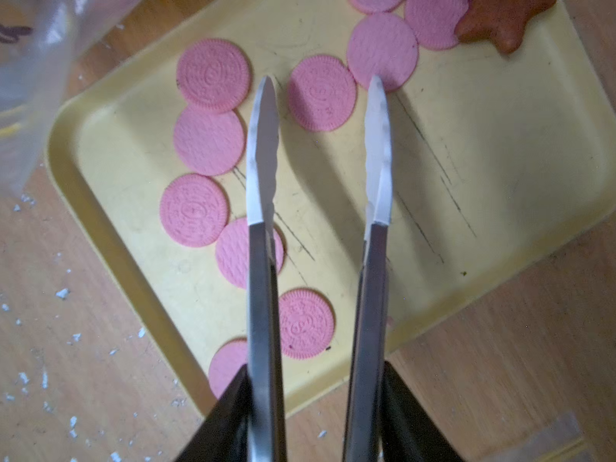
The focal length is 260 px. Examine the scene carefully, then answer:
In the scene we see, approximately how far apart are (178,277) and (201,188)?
5.5 centimetres

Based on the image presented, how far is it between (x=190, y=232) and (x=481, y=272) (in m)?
0.190

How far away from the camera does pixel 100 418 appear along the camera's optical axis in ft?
0.581

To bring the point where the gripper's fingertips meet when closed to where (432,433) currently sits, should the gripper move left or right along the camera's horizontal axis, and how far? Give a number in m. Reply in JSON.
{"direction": "right", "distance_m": 0.030}

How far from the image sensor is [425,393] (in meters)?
0.178

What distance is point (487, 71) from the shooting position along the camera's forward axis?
0.161 m

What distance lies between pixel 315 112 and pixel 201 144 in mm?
74

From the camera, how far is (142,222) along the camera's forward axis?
0.166 meters

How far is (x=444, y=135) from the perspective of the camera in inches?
6.43

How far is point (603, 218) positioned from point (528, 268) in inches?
1.99

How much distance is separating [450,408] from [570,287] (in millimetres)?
111

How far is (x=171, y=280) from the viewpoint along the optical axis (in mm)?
169

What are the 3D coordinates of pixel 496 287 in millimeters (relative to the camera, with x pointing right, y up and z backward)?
(118, -33, -162)

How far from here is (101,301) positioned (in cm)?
17.1

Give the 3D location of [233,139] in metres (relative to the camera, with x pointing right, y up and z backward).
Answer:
(-0.046, 0.053, -0.161)

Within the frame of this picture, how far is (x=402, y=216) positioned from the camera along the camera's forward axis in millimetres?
167

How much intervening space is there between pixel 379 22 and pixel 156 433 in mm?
288

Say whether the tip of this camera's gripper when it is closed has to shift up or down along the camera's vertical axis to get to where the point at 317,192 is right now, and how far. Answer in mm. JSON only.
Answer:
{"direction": "up", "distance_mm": 73}

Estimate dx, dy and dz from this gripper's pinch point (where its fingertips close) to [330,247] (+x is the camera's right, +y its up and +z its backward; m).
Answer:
(0.014, 0.040, -0.073)

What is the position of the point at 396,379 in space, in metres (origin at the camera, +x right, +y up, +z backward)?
(0.028, -0.044, -0.083)

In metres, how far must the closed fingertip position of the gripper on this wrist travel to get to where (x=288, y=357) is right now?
0.084

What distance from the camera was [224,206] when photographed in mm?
165
